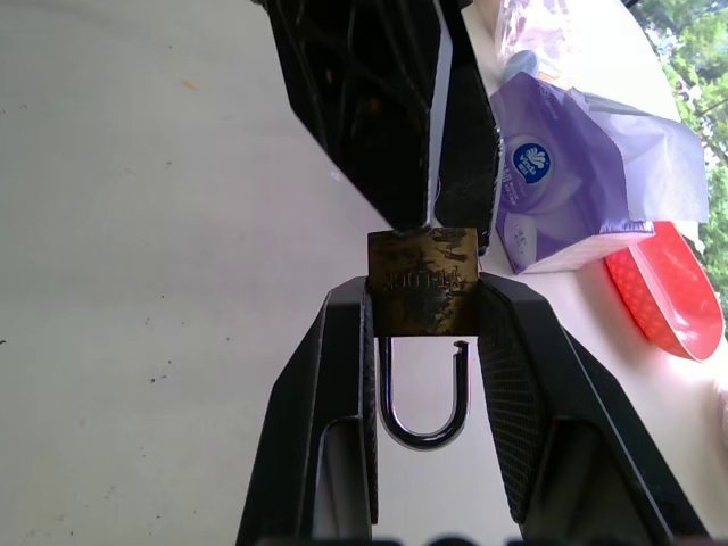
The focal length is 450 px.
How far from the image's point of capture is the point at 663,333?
32.5cm

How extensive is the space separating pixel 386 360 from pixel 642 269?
30.6 cm

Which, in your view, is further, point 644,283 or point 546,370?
point 644,283

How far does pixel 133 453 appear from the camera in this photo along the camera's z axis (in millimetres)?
145

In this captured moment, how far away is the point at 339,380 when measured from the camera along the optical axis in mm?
65

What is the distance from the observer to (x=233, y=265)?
193mm

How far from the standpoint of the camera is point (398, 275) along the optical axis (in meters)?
0.093

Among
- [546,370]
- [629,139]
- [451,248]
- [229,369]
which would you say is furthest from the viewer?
[629,139]

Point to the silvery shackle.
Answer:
(425, 394)

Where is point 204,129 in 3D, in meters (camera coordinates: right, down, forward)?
(-0.072, -0.067, 0.209)

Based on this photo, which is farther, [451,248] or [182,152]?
[182,152]

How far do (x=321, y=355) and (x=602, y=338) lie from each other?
0.313m

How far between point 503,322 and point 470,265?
19mm

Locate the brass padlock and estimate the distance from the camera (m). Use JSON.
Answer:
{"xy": [423, 282], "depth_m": 0.093}

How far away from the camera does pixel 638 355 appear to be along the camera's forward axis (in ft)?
1.088

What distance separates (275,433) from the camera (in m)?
0.060

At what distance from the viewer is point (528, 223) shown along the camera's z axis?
0.921ft

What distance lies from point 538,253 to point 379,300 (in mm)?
216

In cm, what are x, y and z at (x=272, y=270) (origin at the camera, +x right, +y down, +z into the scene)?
(-3.9, -0.1, 20.4)
